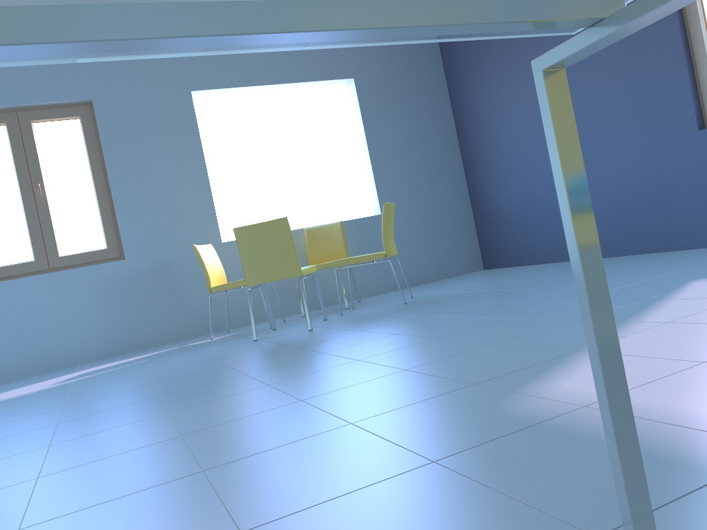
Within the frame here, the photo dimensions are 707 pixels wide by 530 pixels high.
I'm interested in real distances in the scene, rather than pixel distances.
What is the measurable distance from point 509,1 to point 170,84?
4881 millimetres

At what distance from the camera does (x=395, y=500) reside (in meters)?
0.95

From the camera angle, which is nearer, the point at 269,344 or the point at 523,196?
the point at 269,344

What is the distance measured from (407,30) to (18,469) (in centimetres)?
169

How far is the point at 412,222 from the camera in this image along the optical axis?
18.8 ft

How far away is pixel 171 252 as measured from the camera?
487 centimetres

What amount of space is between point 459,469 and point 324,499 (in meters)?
0.23

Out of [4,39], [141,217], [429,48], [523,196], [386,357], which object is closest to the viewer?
[4,39]

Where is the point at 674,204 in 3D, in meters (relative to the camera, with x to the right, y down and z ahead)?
(2.07, -0.39, 3.93)

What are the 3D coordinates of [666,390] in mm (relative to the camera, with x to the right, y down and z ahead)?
(623, 251, 1217)

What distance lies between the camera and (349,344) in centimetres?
277

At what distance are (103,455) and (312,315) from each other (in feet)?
10.4

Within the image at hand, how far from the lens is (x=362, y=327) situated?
3300 mm

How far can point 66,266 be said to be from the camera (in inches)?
182

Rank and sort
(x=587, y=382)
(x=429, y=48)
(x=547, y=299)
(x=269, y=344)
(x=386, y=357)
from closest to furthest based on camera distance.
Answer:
(x=587, y=382) < (x=386, y=357) < (x=547, y=299) < (x=269, y=344) < (x=429, y=48)

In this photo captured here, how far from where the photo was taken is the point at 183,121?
4979mm

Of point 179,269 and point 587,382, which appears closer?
point 587,382

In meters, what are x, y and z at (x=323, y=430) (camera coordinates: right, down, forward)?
(-0.07, 0.39, 1.43)

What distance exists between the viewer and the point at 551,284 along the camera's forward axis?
138 inches

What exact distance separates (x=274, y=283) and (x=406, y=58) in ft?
8.65

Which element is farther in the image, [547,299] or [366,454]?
[547,299]

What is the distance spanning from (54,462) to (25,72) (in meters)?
3.87

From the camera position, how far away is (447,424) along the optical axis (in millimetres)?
1293
